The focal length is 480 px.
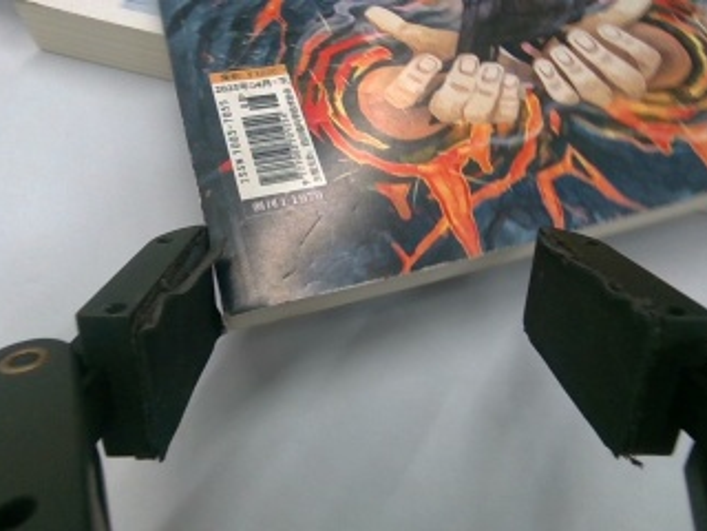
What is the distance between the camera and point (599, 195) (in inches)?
4.27

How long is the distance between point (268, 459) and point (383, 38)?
0.356 ft

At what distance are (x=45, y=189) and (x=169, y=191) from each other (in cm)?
3.4

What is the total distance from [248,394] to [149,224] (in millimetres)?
55

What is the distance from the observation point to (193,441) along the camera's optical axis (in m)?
0.105

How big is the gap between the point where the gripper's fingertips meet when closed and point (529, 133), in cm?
5.1

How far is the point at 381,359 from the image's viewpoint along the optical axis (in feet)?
0.388

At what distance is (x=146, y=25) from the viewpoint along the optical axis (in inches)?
5.53

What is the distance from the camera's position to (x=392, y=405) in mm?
113

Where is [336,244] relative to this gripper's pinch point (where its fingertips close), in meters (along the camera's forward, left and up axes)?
(-0.017, 0.011, 0.011)

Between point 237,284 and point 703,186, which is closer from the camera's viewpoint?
point 237,284

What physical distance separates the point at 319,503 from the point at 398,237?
59 millimetres

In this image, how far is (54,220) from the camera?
0.128m

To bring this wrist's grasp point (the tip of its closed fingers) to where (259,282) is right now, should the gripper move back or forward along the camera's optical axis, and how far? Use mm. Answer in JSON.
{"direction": "back", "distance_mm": 22}

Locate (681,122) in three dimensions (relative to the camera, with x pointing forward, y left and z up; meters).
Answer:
(0.122, -0.083, 0.036)

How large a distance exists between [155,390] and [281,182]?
5.1 centimetres

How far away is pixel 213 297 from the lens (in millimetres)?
88

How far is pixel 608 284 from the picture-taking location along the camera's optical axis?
76 mm

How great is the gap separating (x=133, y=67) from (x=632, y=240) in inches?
6.46

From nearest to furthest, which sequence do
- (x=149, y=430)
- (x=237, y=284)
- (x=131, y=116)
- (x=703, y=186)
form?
(x=149, y=430) < (x=237, y=284) < (x=703, y=186) < (x=131, y=116)

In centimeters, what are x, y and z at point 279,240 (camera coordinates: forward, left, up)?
(9.5, 1.5, 0.5)

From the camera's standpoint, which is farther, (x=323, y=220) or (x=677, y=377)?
(x=323, y=220)

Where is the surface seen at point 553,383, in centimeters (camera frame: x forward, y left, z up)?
(12.0, -4.9, -2.9)

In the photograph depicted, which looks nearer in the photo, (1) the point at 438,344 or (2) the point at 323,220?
(2) the point at 323,220

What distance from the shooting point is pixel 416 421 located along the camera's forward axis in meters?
0.112

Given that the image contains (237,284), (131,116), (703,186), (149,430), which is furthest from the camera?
(131,116)

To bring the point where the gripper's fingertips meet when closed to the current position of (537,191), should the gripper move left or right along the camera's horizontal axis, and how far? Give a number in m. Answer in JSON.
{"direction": "right", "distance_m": 0.033}
